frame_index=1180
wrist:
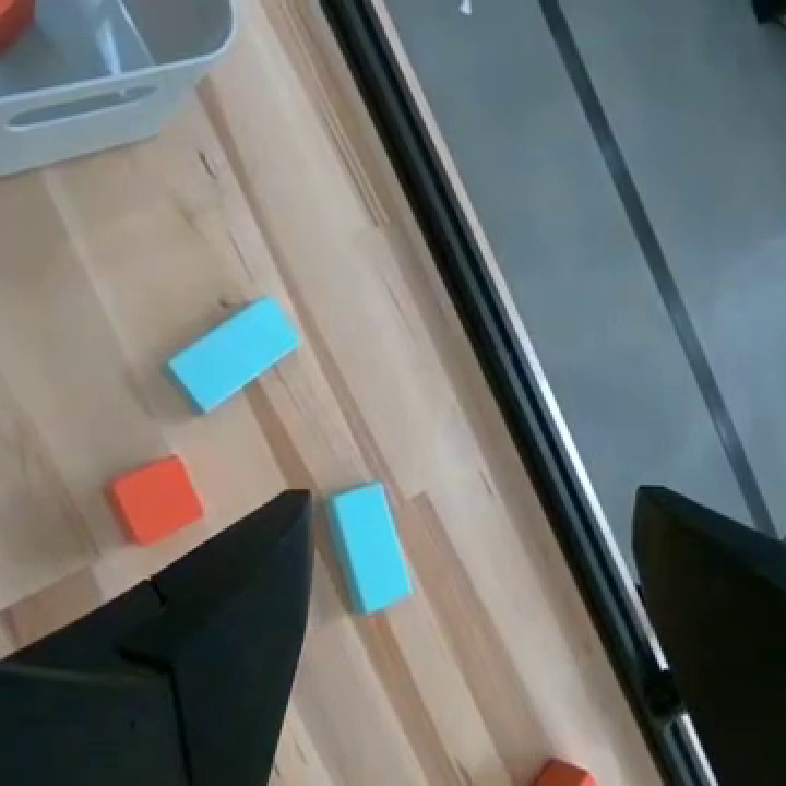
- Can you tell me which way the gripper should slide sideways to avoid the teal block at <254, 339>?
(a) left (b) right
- b
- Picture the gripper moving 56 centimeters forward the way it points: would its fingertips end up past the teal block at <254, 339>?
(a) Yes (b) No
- a
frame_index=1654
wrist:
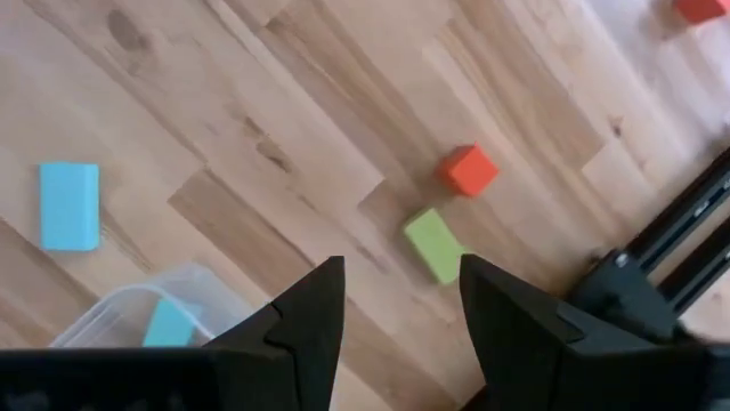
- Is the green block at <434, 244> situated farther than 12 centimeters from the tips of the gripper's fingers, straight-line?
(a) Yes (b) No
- a
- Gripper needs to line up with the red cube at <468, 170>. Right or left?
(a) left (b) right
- b
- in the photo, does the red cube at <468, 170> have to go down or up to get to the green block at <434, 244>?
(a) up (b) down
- b
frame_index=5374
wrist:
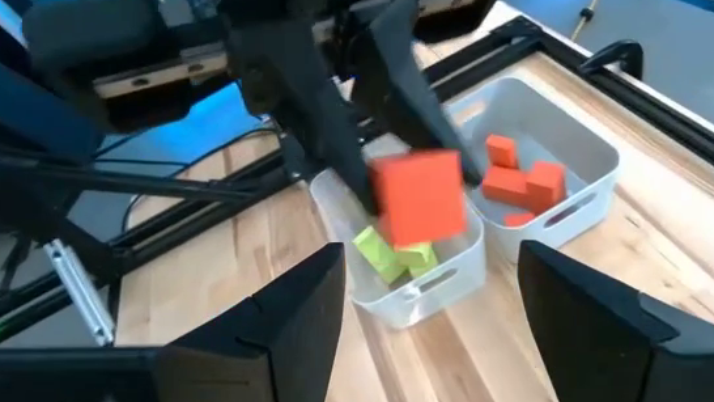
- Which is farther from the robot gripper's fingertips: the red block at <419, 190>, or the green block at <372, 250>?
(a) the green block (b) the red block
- a
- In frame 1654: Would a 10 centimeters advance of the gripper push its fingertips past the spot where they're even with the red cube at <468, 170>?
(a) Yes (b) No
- b
